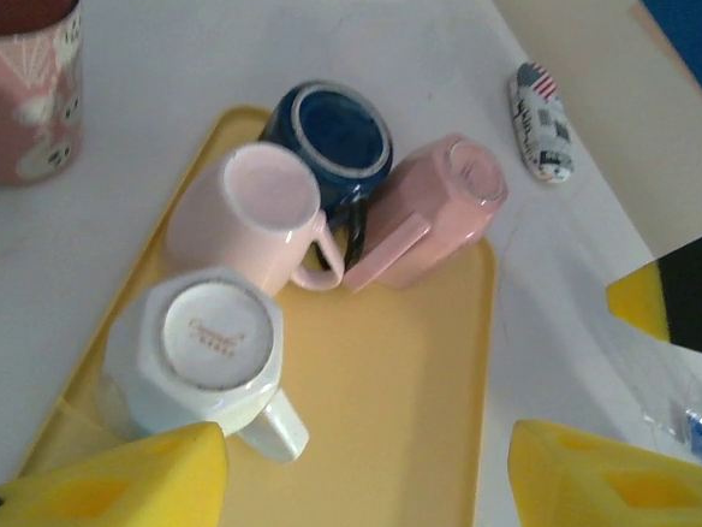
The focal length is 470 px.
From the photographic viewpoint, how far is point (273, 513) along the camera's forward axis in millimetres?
276

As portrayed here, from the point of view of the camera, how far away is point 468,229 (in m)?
0.312

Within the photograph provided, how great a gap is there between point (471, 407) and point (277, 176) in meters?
0.240

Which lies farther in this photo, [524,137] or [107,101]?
[524,137]

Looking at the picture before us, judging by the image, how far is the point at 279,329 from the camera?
207mm

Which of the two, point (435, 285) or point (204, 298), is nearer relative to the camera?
point (204, 298)

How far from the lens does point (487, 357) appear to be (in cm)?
38.6

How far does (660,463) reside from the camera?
7.0 cm

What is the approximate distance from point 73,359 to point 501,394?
0.315 meters

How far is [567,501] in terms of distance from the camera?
2.68 inches

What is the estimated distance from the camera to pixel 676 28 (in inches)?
21.72

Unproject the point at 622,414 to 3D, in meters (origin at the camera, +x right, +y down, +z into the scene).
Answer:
(0.266, 0.148, 0.452)

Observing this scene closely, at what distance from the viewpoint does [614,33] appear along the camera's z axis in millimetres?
599

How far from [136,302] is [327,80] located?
0.319 m

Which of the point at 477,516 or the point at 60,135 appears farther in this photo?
the point at 477,516

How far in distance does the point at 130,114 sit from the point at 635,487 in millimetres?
361

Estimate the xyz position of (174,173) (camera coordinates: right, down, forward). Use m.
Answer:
(-0.124, -0.063, 0.335)

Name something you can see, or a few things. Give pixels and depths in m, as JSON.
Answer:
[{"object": "white mug", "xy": [209, 342], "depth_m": 0.192}, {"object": "navy mug", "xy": [335, 130], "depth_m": 0.307}]
